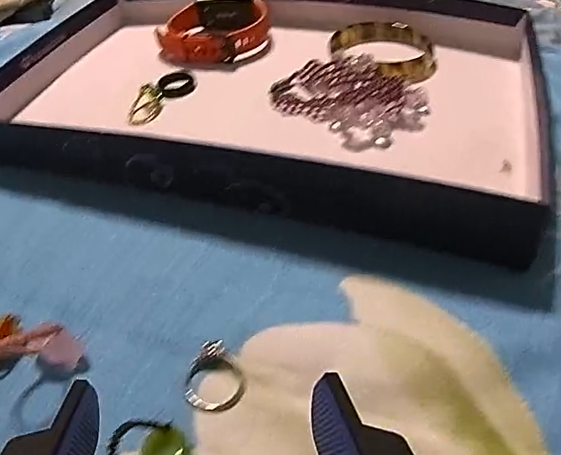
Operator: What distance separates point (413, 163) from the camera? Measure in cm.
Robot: 22.1 centimeters.
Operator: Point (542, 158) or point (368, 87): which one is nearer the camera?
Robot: Point (542, 158).
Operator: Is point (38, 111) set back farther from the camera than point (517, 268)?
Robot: Yes.
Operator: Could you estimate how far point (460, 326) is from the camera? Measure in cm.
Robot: 16.0 centimeters.
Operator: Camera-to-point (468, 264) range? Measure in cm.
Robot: 17.9 centimeters.
